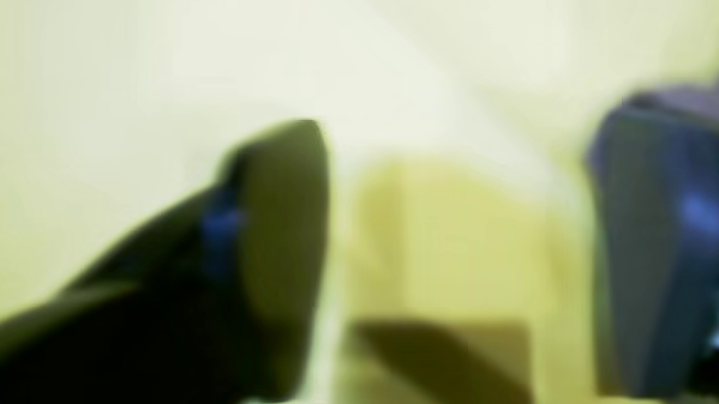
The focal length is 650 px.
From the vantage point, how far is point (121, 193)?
0.14 metres

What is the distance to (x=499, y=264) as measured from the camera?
0.412ft

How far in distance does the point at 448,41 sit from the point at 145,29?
0.06 meters

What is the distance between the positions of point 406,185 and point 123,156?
5.6 centimetres

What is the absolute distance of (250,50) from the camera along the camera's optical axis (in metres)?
0.14

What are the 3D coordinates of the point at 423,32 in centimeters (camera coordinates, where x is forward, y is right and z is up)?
(13.7, 1.4, 3.6)

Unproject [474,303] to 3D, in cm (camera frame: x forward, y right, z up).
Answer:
(12.5, 2.3, -2.0)

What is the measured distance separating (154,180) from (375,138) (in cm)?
4.4

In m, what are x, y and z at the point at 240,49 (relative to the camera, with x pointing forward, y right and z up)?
(0.141, -0.023, 0.031)

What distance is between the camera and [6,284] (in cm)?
13.6

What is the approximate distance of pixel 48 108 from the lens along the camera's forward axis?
14.2cm

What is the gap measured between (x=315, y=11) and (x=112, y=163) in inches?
1.98

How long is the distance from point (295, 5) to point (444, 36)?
32 mm

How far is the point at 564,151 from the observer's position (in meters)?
0.13

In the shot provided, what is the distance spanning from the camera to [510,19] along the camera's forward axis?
13.6 centimetres

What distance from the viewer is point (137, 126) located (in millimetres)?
139

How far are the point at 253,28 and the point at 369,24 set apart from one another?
0.02 meters

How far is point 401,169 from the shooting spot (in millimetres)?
132
